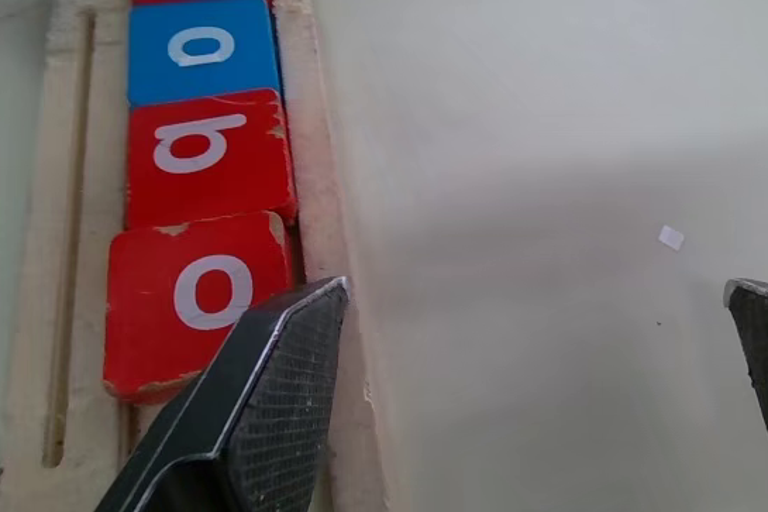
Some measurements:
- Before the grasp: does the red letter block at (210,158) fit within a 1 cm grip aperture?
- No
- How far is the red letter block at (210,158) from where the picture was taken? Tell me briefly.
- About 10.8 cm.
